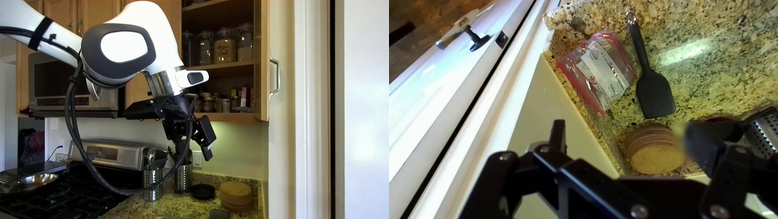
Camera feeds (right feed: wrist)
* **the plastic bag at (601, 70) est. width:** 15.4 centimetres
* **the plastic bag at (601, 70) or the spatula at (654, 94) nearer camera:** The plastic bag
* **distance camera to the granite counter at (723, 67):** 59.5 centimetres
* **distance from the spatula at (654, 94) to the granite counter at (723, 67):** 18.7 centimetres
